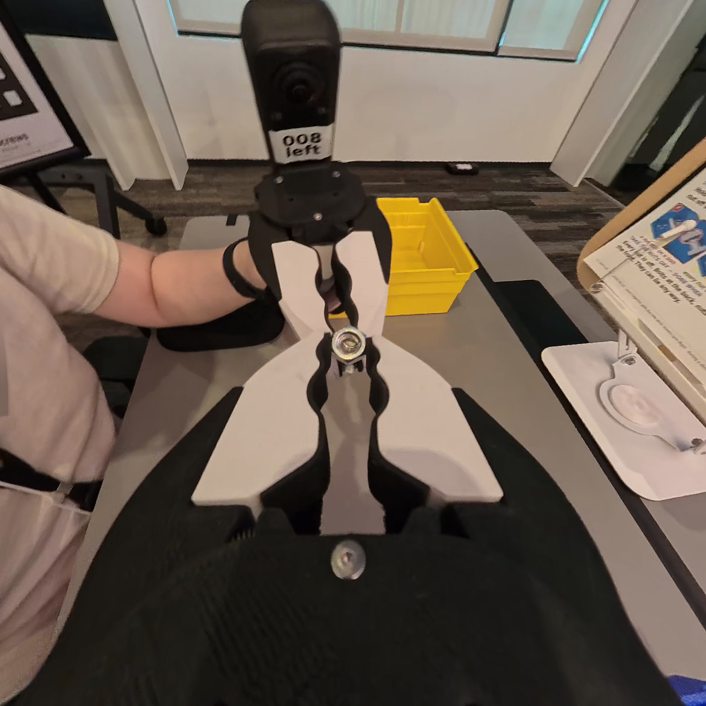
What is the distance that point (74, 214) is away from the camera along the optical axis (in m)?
1.911

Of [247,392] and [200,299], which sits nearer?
[247,392]

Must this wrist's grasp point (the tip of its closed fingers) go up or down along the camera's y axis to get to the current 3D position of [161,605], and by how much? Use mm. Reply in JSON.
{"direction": "down", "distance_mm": 44}

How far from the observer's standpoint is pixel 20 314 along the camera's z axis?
28.0cm

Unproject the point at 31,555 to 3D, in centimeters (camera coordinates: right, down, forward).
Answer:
(-28.3, 17.7, 26.0)

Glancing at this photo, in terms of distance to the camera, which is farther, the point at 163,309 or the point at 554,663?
the point at 163,309

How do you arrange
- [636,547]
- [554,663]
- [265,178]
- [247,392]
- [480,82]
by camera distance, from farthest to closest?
[480,82]
[636,547]
[265,178]
[247,392]
[554,663]

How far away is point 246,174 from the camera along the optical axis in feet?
7.929

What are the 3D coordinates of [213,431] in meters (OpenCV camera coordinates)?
(-0.038, 0.021, 0.080)

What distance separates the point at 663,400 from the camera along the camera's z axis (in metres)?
0.423

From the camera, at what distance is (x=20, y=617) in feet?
0.860

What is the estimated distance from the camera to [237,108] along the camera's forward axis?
87.02 inches

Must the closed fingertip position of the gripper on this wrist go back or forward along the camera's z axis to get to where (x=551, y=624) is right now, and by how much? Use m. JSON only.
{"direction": "back", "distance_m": 0.102}

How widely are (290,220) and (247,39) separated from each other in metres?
0.080

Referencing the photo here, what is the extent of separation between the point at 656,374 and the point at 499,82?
2.958 m

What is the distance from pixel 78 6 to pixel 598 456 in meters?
1.623

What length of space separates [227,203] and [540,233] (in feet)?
7.423

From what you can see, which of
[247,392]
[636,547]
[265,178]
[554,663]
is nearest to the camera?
[554,663]

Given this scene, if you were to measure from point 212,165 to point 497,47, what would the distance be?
2389 millimetres

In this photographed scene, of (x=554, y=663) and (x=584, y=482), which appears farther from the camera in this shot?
(x=584, y=482)

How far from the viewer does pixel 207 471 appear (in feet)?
0.227

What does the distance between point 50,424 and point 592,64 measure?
12.565 ft

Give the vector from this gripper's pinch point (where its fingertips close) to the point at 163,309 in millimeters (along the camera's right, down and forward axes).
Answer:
(-247, -52, 243)

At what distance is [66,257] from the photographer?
0.311 m

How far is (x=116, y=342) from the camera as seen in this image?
562 millimetres

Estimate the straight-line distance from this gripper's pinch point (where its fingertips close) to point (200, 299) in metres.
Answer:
0.300

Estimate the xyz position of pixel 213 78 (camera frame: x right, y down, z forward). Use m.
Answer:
(-0.971, -1.912, 2.066)
